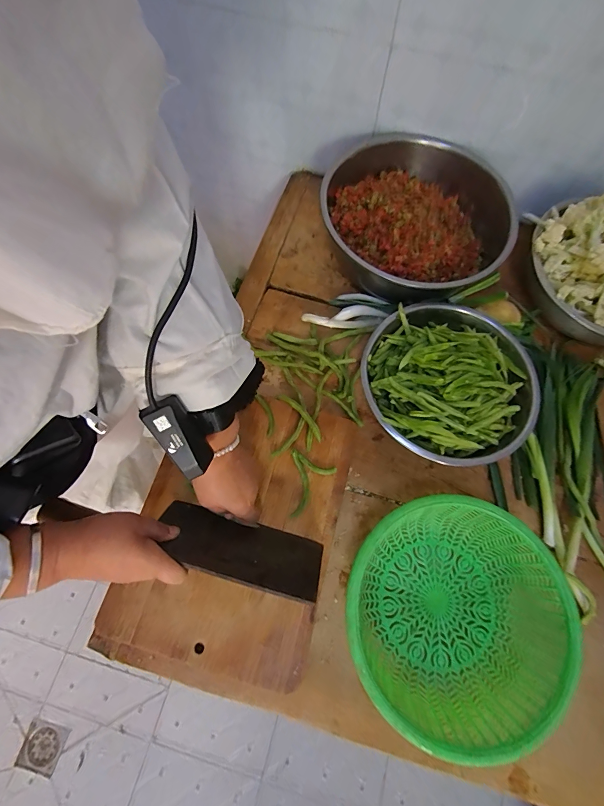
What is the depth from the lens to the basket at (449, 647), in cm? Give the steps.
Edges: (466, 495), (468, 767)
True size across the view: about 29.9 cm
Size in the image = sqrt((468 - 466)^2 + (767 - 495)^2) = 272 px
Focal length: about 360 px
Depth = focal length * true size / size in the image = 360 * 29.9 / 272 = 39.6 cm
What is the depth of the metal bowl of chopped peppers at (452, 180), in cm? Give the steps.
Edges: (321, 217), (517, 218)
True size across the view: about 30.7 cm
Size in the image = sqrt((517 - 321)^2 + (218 - 217)^2) = 196 px
Depth = focal length * true size / size in the image = 360 * 30.7 / 196 = 56.4 cm
